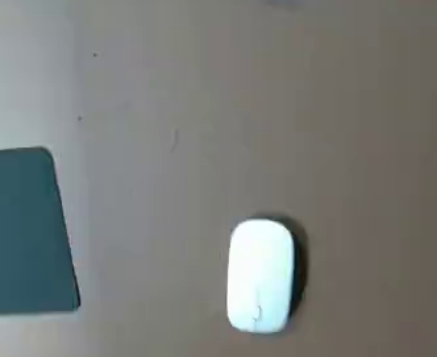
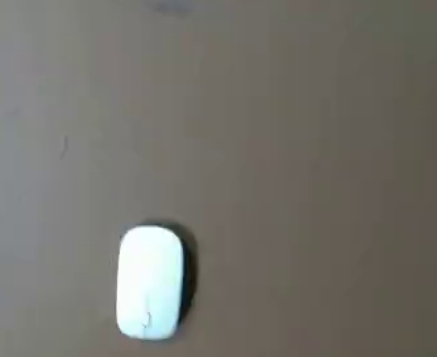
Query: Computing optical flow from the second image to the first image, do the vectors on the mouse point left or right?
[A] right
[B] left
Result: [A]
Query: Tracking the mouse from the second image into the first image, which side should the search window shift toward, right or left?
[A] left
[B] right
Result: [B]
